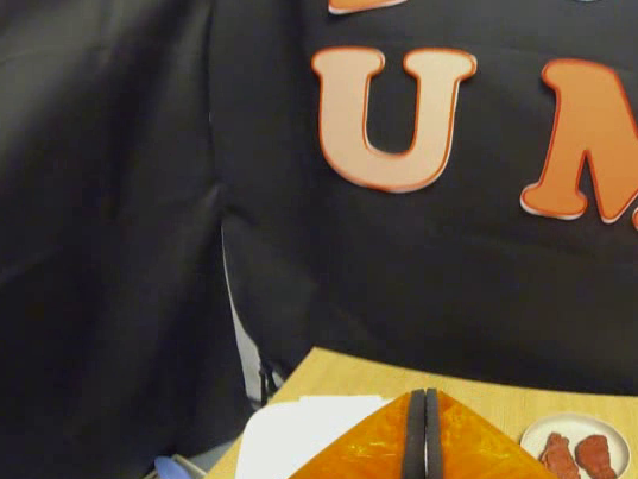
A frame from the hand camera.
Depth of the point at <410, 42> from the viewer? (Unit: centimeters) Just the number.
60
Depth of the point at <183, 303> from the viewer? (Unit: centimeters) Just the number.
94
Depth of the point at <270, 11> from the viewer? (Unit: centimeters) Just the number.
74
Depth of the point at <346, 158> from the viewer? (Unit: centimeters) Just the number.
76
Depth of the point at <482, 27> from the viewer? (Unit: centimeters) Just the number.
52
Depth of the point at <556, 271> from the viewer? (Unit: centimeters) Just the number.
60
